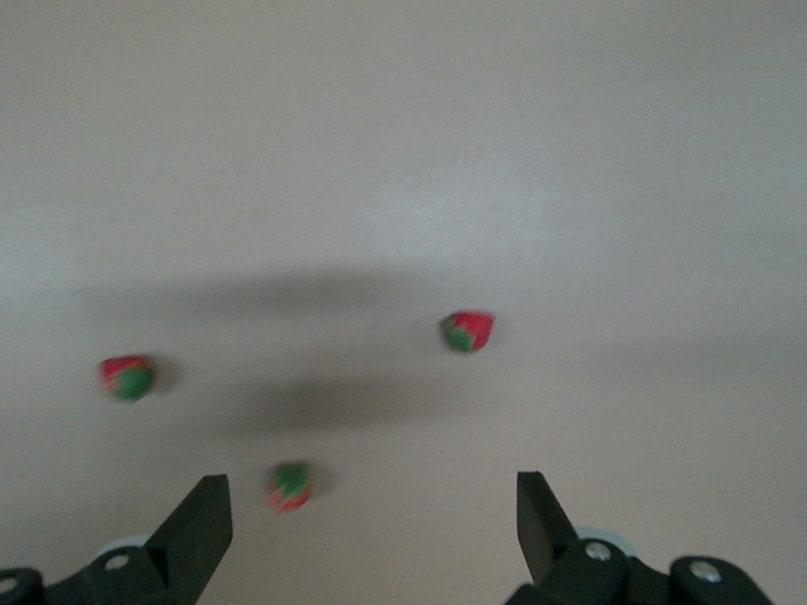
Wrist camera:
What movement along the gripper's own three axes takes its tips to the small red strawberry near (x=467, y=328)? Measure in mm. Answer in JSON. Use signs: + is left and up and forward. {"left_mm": -56, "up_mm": 21, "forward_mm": 191}
